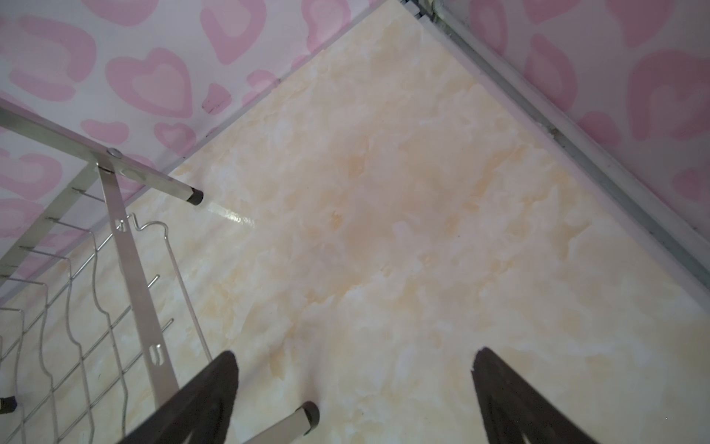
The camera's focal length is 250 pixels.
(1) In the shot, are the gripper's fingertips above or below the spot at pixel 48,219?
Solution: below
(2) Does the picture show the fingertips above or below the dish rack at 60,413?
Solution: above
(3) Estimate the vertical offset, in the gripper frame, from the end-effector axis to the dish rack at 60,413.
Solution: down by 0.192 m
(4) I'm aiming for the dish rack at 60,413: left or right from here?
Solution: left
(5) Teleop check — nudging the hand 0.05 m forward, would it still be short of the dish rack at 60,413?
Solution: yes
